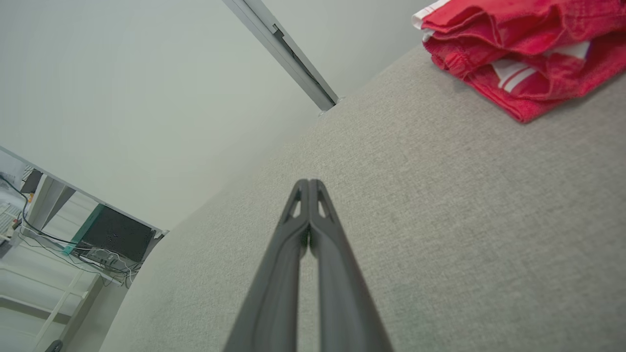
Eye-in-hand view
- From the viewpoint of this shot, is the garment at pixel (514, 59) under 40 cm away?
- yes
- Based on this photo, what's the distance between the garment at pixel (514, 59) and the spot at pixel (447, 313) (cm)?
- roughly 19.5 cm
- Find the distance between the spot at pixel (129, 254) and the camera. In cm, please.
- roughly 179.7 cm
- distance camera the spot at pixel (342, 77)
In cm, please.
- roughly 65.8 cm
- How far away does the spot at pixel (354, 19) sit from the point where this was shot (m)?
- roughly 0.564 m
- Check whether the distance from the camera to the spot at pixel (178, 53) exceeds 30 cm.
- yes
